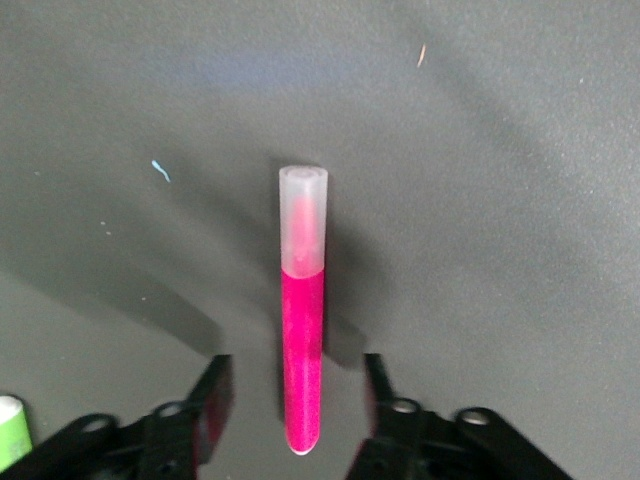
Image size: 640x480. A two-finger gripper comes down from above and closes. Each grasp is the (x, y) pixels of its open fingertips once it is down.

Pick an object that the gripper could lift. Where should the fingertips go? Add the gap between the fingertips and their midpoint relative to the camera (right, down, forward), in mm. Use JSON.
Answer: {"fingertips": [[257, 327], [350, 335]], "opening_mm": 38, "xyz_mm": [-8, 35, 158]}

